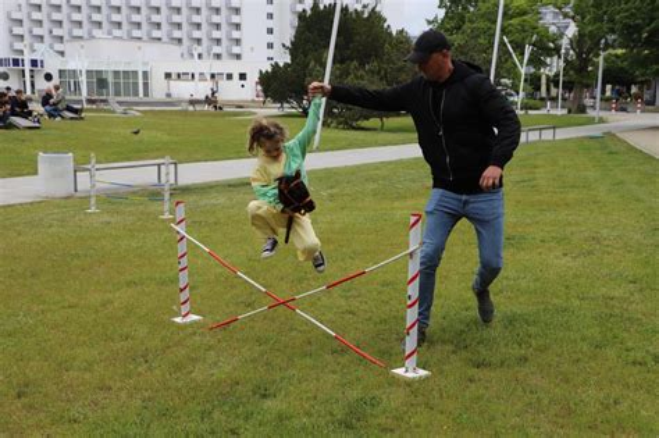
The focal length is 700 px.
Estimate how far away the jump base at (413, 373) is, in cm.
494.5
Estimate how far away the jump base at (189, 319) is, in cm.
626.2
